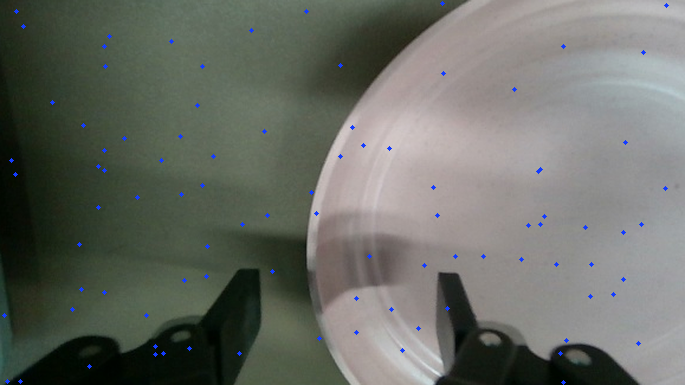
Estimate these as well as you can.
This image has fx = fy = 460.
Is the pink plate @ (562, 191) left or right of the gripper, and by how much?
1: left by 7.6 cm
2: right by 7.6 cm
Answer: 2
